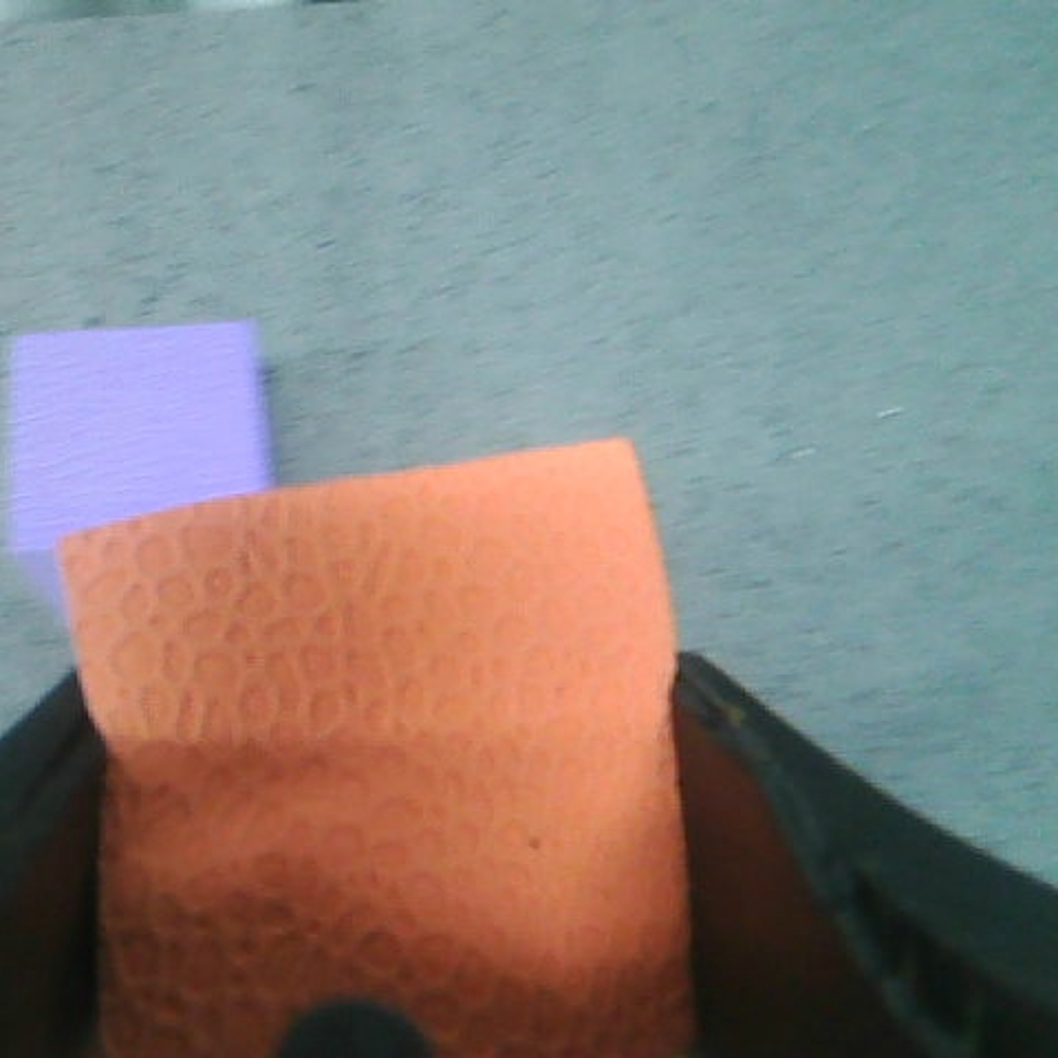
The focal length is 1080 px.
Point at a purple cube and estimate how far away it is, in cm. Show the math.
Location: (135, 419)
Edge pixels: (12, 477), (269, 462)
Apparent size = sqrt((269 - 12)^2 + (477 - 462)^2) = 257 px
Real size ≈ 6.1 cm
Distance from the camera = focal length * real size / apparent size = 1080 * 6.1 / 257 = 25.6 cm
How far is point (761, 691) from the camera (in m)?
0.30
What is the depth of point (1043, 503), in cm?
33.2
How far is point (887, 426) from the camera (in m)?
0.34
